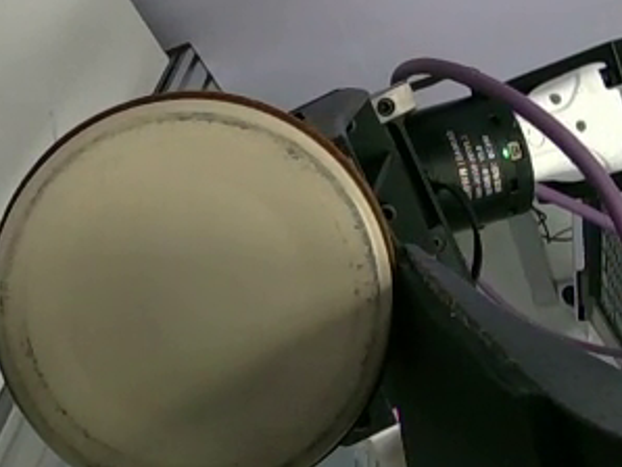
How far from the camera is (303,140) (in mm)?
130

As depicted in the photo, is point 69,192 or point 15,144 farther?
point 15,144

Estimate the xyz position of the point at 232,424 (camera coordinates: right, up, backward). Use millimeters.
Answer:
(-13, -30, -134)

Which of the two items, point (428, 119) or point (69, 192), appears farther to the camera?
point (428, 119)

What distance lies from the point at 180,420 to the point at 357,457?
969 millimetres

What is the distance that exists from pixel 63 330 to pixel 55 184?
24mm

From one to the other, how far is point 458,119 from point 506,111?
0.066ft

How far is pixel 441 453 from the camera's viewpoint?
0.118m

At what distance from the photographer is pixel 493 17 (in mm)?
852

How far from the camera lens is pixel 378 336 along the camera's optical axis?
13.4 centimetres

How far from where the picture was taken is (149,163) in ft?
0.418

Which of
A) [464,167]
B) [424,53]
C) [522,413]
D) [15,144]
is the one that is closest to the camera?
[522,413]

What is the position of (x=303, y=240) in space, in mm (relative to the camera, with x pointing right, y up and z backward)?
(-1, -1, -130)

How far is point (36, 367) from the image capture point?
0.130 meters

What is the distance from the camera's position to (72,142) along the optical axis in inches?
5.04

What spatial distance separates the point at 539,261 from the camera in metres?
0.980

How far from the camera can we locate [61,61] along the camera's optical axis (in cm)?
69.9

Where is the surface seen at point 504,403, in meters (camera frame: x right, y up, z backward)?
(0.020, -0.018, -0.092)

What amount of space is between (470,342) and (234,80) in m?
0.869

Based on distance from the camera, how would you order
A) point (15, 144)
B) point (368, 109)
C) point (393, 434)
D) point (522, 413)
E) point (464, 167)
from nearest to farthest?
point (522, 413), point (368, 109), point (393, 434), point (464, 167), point (15, 144)

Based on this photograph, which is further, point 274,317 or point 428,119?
point 428,119

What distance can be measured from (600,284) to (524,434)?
773 mm

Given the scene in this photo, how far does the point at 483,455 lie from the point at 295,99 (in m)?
0.873
